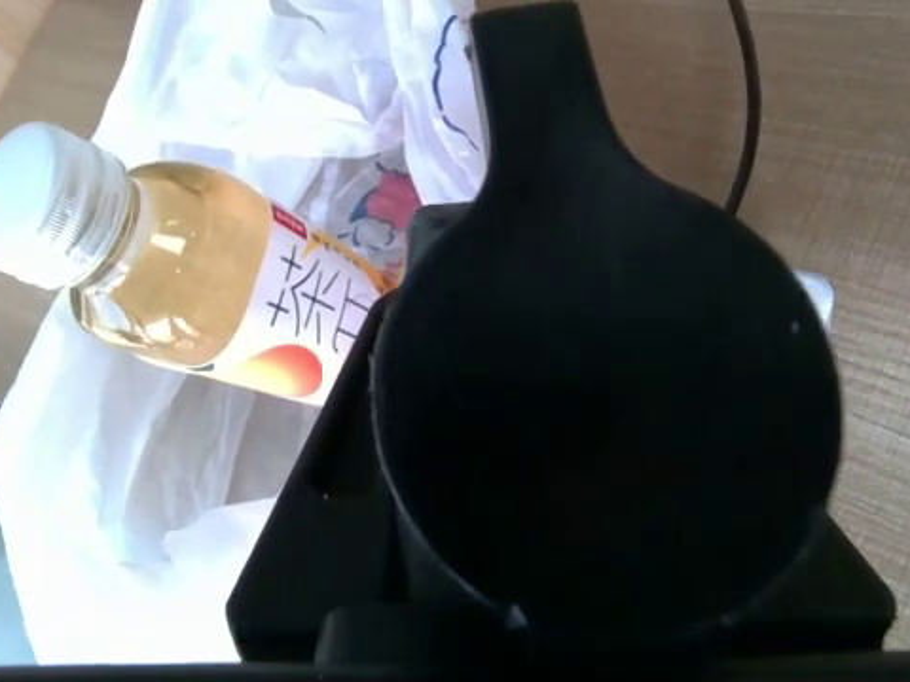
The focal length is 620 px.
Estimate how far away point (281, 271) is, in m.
0.195
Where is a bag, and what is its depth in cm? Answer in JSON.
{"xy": [137, 495], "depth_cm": 33.2}
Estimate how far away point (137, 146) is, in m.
0.295
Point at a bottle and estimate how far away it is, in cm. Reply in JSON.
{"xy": [194, 266], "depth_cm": 18.0}
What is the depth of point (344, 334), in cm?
22.1
